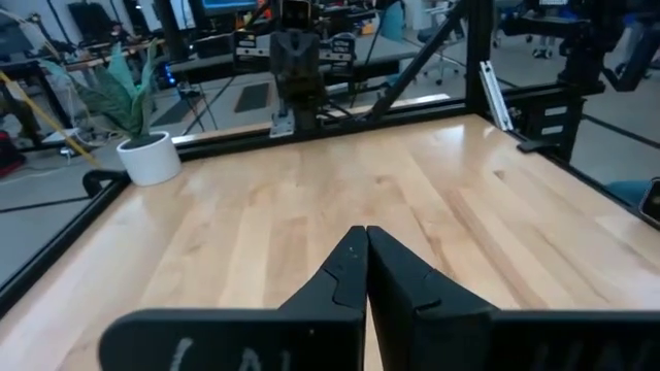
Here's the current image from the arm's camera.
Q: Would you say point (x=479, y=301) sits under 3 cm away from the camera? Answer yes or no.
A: no
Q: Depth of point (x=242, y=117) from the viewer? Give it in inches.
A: That's 142.7 in.
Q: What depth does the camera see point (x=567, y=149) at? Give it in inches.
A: The camera is 30.5 in from point (x=567, y=149).
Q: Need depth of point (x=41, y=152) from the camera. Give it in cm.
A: I'd say 418.5 cm.
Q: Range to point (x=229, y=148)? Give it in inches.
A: Depth: 28.5 in.
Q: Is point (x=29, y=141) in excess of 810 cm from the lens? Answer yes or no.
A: no
